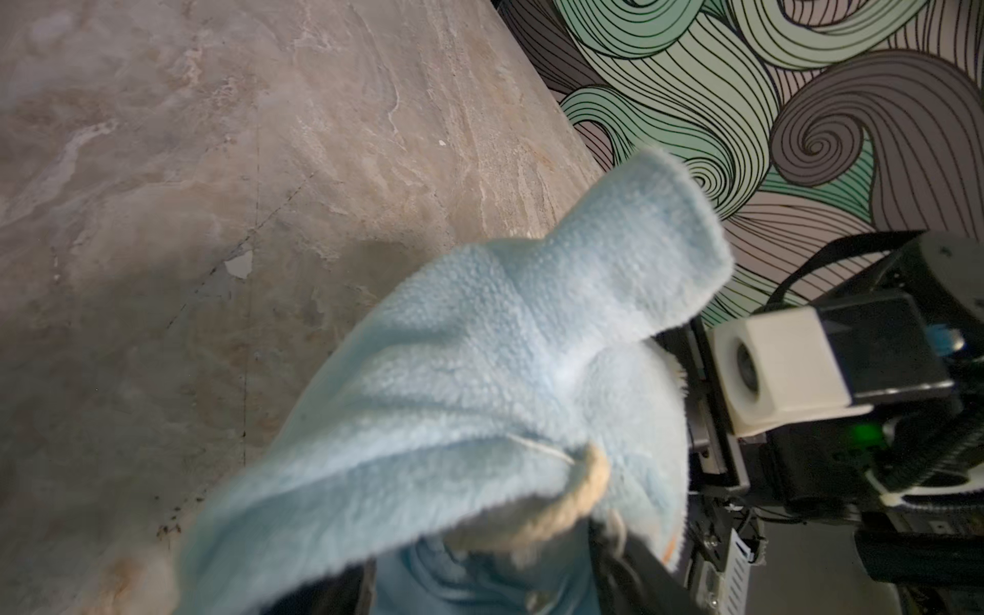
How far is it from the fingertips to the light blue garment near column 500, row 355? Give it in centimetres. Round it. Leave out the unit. 4
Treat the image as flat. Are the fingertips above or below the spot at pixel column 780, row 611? above
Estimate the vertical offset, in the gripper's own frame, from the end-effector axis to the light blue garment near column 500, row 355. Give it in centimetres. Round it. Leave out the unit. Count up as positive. 4
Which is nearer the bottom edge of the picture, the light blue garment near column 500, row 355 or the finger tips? the finger tips
